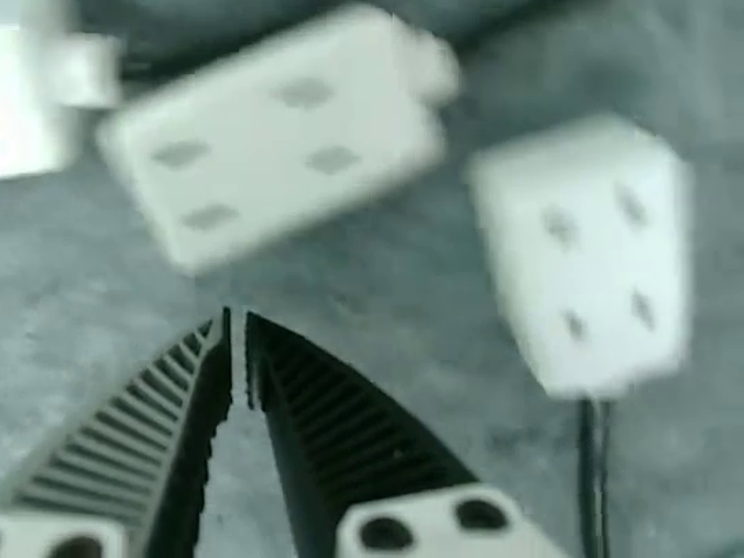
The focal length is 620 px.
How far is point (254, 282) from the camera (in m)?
0.131
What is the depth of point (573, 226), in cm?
10.7
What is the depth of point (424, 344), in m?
0.136
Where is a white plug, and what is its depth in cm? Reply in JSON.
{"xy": [309, 124], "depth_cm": 10.0}
